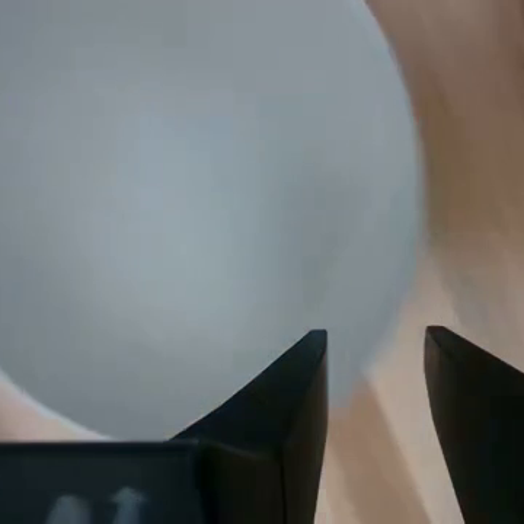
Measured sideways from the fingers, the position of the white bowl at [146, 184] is 8.7 cm left.
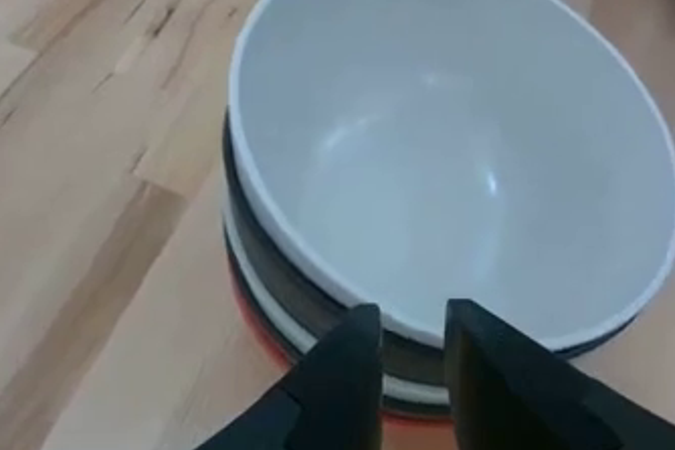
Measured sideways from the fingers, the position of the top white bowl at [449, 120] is 2.7 cm right.
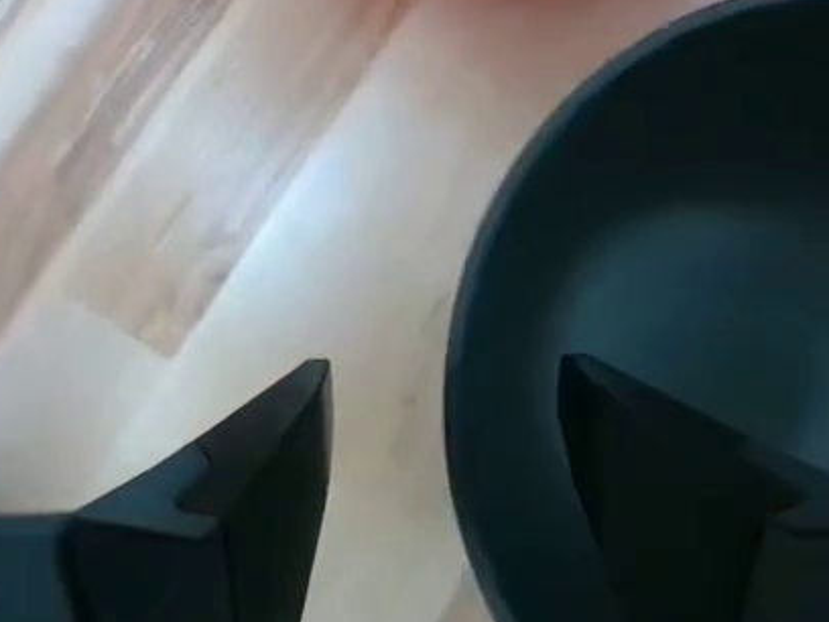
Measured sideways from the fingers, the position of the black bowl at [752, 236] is 8.7 cm right.
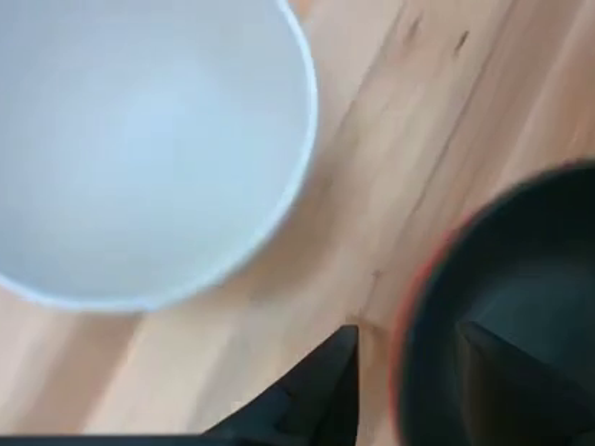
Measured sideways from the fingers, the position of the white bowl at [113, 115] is 14.0 cm left.
